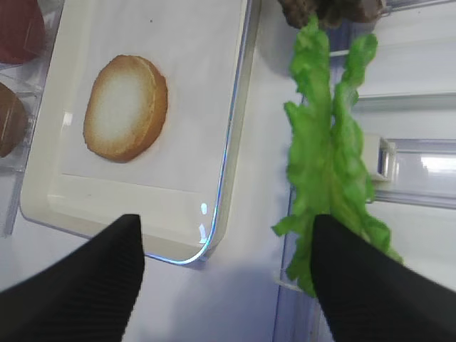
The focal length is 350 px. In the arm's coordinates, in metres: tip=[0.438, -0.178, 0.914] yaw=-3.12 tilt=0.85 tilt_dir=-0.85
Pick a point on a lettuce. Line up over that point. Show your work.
Lettuce: at (326, 172)
Where the gripper would land: (332, 236)
Offset right in the image ≈ 0.036 m
Offset up in the image ≈ 0.017 m
Image right, in the arm's axes = (cos(yaw), sin(yaw)) = (cos(-3.12), sin(-3.12)) = (-1.000, -0.022)
Image up, in the arm's axes = (-sin(yaw), cos(yaw)) = (0.022, -1.000)
Move = offset right * image right + offset up * image up = 0.036 * (-1.000, -0.022) + 0.017 * (0.022, -1.000) = (-0.036, -0.018) m
New position = tip + move = (0.438, -0.178) + (-0.036, -0.018) = (0.402, -0.196) m
Distance to move = sqrt((-0.036)^2 + (-0.018)^2) = 0.040 m
Lined up to begin with (within 0.02 m)? 0.040 >= 0.02, so no
